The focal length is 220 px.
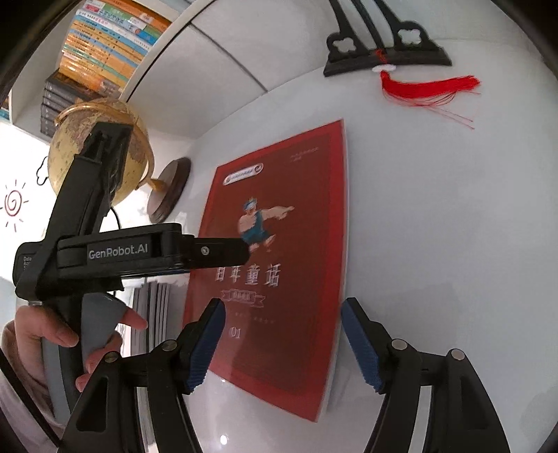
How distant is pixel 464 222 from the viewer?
0.09 m

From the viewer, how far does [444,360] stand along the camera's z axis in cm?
6.0

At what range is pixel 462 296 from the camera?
80 mm

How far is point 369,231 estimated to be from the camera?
0.12m

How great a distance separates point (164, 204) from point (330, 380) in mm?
337

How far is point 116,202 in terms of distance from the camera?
0.838 ft

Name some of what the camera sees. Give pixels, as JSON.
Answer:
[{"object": "globe", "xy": [69, 145]}]

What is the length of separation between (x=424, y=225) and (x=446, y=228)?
1.4cm

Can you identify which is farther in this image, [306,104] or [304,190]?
[306,104]

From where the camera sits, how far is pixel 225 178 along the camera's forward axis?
226mm

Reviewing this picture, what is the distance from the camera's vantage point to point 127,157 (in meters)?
0.21

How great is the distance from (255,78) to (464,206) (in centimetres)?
30.7

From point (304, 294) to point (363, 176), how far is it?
8.9 cm

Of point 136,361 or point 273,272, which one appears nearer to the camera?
point 136,361

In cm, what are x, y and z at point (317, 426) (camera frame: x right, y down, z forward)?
(2.2, 11.4, 9.9)

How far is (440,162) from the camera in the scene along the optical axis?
0.339 feet

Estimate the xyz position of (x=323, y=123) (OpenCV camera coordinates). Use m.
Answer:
(0.038, -0.115, 0.174)

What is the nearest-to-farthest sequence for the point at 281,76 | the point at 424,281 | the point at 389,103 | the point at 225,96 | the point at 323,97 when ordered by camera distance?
the point at 424,281
the point at 389,103
the point at 323,97
the point at 281,76
the point at 225,96
